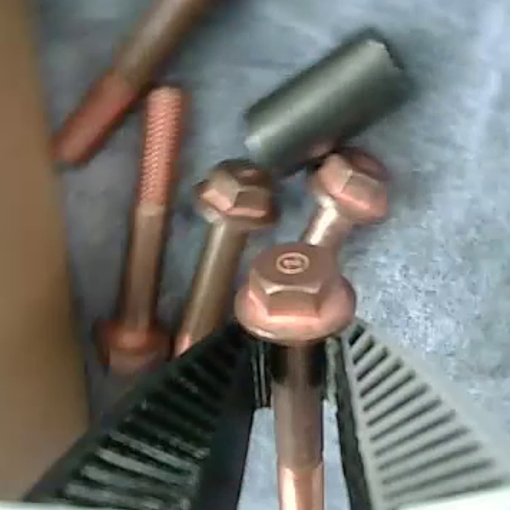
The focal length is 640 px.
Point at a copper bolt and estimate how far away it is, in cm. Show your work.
Pixel: (132, 341)
Edge pixels: (132, 373), (149, 94)
Size in the image = √((149 − 132)² + (373 − 94)²) = 280 px
Physical size ≈ 7.3 cm
Distance from the camera = focal length × physical size ÷ size in the image = 640 × 7.3 ÷ 280 = 16.7 cm
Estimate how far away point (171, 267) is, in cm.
17.4
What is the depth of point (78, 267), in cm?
17.6
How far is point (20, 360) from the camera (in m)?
0.15
